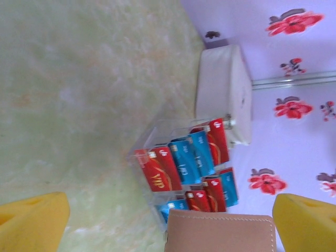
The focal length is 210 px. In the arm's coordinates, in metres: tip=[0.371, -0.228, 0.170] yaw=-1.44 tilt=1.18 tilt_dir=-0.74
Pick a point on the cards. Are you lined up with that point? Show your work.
Cards: pixel (184, 162)
Where the gripper would land if lowered vertically: (7, 171)
Offset right in the picture ≈ 0.210 m
Offset up in the picture ≈ 0.002 m
Picture right, in the arm's axes = (cos(yaw), sin(yaw)) = (cos(-1.44), sin(-1.44)) = (0.130, -0.991)
Picture up, in the arm's axes = (-sin(yaw), cos(yaw)) = (0.991, 0.130)
Move = offset right · picture right + offset up · picture up = 0.210 · (0.130, -0.991) + 0.002 · (0.991, 0.130) = (0.029, -0.208) m
Goal = tip + move = (0.371, -0.228) + (0.029, -0.208) = (0.400, -0.436) m
Distance to move = √(0.029² + (-0.208)²) = 0.210 m
Lined up (within 0.02 m)? 0.210 ≥ 0.02, so no
